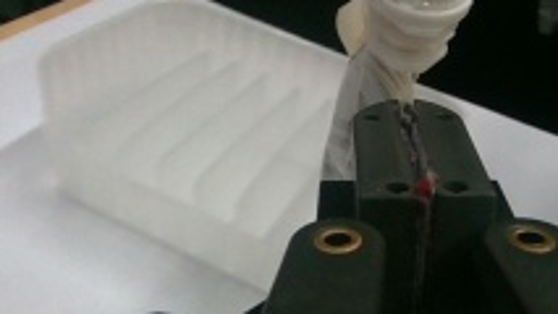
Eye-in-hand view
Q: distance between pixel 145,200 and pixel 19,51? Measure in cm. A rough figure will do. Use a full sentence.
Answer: The direct distance between pixel 145,200 and pixel 19,51 works out to 24 cm.
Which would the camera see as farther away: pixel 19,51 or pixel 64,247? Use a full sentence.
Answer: Between pixel 19,51 and pixel 64,247, the one lying at greater depth is pixel 19,51.
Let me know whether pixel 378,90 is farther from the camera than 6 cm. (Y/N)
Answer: Y
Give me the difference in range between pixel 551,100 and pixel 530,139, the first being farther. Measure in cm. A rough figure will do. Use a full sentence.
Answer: Relative to the camera, pixel 551,100 is deeper than pixel 530,139 by 63 cm.
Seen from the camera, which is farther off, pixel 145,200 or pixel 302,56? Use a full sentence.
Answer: Of pixel 145,200 and pixel 302,56, the one sitting further away is pixel 302,56.
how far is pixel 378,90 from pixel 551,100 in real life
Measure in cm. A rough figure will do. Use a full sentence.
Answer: The Euclidean distance from pixel 551,100 to pixel 378,90 measures 115 cm.
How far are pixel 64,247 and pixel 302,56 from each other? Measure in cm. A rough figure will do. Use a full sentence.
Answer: Pixel 64,247 and pixel 302,56 sit about 19 cm from each other.
